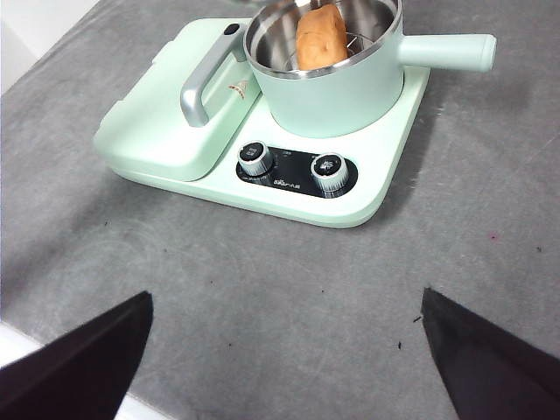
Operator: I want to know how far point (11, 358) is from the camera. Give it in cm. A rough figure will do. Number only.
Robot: 43
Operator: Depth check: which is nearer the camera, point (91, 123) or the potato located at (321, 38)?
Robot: potato located at (321, 38)
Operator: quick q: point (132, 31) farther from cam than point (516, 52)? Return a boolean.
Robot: True
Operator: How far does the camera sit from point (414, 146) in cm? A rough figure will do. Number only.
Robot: 45
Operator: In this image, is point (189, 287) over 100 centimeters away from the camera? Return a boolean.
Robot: False
